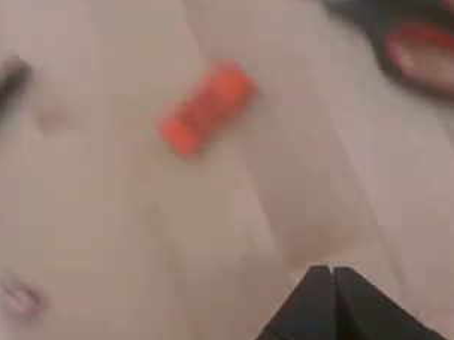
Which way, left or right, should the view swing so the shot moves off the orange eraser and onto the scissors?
right

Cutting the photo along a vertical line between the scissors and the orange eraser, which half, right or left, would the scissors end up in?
right

